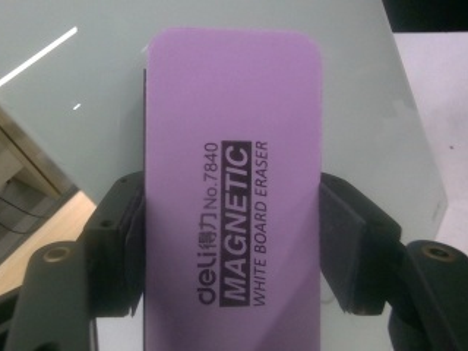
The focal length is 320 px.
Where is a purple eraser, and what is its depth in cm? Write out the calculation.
Position in the image: (234, 79)
Edge pixels: (145, 189), (316, 190)
Apparent span = √((316 - 145)² + (190 - 189)²) = 171 px
Physical span ≈ 4.3 cm
Distance from the camera = focal length · physical span / apparent span = 320 · 4.3 / 171 = 8.0 cm
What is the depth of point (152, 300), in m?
0.077
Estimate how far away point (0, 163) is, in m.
1.290
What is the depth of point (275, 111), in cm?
8.0
